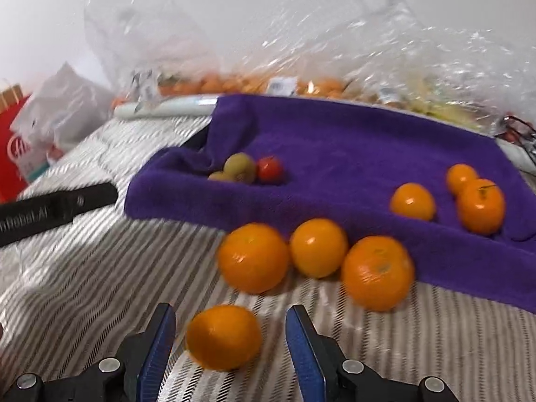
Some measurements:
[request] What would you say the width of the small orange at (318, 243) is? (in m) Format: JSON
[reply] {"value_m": 0.034}
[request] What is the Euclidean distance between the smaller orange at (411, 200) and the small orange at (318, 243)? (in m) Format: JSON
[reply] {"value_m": 0.082}
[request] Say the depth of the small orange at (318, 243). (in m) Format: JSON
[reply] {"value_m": 0.154}
